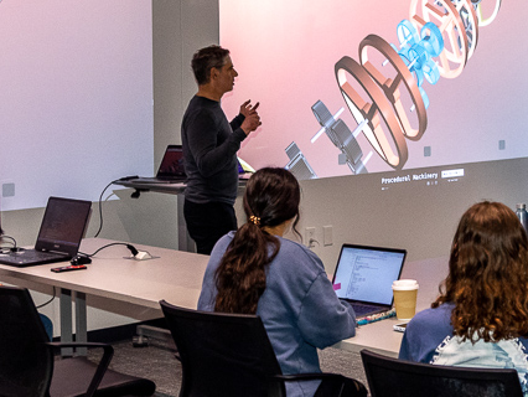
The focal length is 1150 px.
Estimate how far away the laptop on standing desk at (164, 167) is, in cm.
527.3
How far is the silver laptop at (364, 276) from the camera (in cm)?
332.6
